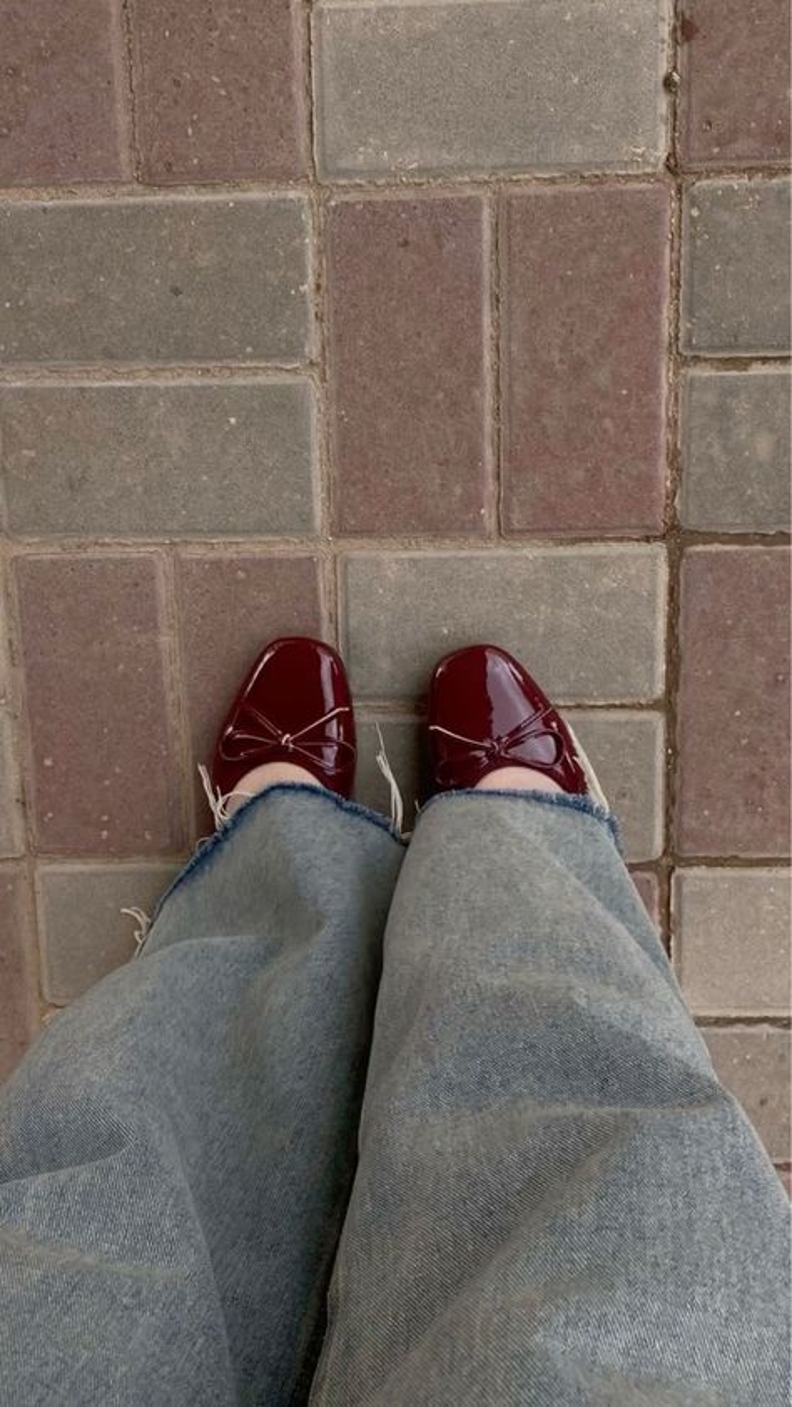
Using depth, how far is pixel x=361, y=548 from the bow on shoe near x=274, y=737? I need it in m.
Answer: 0.124
Could you estimate how far the burgundy ballet flat near x=498, y=724 is from the camera? I need it in m.
Answer: 0.899
What distance is pixel x=446, y=351 from the camera at? I need it in m.
Answer: 0.877
How much distance separates the camera from the brick paver near x=583, y=360? I need it in m.
Answer: 0.876
From the camera, how far is the bow on shoe near x=274, y=737? I need it in m.
Answer: 0.917
Report the depth value at pixel x=635, y=2. I need it in m.
Answer: 0.849
